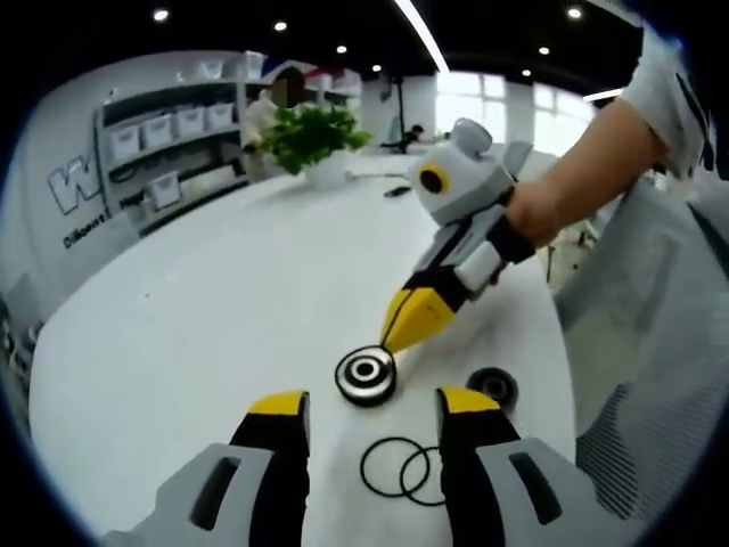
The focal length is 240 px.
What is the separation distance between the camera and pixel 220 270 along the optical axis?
350 millimetres

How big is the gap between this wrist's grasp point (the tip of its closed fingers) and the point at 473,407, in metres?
0.05

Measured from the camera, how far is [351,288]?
28.4cm

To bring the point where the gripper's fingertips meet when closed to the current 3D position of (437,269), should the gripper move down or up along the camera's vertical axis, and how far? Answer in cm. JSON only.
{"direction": "up", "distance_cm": 6.6}

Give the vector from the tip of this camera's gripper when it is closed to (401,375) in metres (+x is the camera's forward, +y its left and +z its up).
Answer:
(0.067, -0.021, -0.017)

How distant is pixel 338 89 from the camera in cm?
305.8

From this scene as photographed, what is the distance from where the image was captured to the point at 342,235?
0.42 m

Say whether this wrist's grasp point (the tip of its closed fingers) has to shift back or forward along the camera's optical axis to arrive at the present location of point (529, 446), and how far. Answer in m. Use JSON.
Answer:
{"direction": "back", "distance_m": 0.065}

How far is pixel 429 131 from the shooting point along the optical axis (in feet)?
13.29

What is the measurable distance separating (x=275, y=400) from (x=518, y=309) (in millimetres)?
250

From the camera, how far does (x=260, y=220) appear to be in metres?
0.55

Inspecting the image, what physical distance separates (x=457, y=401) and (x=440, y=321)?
0.230ft

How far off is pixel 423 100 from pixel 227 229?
4951mm

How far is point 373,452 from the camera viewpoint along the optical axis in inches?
5.14

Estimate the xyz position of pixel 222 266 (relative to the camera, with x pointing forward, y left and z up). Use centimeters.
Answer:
(36.2, 25.3, 2.4)

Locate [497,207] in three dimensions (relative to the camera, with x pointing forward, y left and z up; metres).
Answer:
(0.163, -0.098, 0.056)

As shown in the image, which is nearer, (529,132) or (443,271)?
(443,271)

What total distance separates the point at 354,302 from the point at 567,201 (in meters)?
0.25

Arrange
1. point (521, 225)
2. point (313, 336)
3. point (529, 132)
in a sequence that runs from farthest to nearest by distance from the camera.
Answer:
1. point (529, 132)
2. point (313, 336)
3. point (521, 225)

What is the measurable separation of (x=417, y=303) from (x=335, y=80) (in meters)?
4.33

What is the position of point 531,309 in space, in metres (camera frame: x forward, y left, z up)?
(0.230, -0.181, -0.033)

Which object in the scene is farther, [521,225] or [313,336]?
[313,336]

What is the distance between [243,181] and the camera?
2.15 metres

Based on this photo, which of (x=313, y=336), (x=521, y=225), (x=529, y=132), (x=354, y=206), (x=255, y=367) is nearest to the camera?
(x=521, y=225)

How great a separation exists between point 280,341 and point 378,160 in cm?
143.5

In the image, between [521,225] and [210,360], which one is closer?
[521,225]

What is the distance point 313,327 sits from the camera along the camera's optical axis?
0.23m
